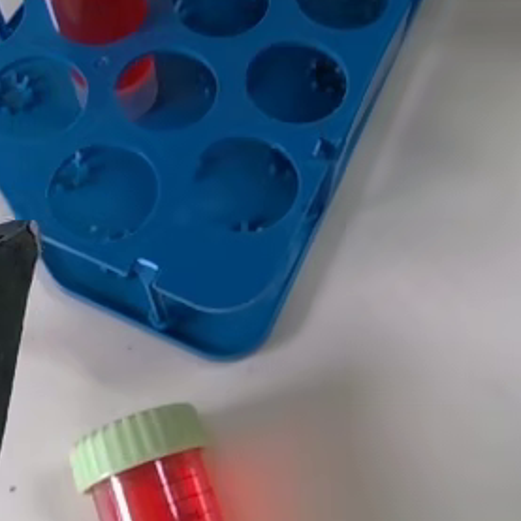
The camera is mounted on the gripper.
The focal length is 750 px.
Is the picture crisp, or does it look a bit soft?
The picture looks a bit soft, with fine details slightly blurred.

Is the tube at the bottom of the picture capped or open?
The tube is capped, with a pale green lid on its end.

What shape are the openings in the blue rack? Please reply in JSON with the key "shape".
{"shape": "round"}

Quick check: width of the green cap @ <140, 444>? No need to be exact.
Around 1 cm

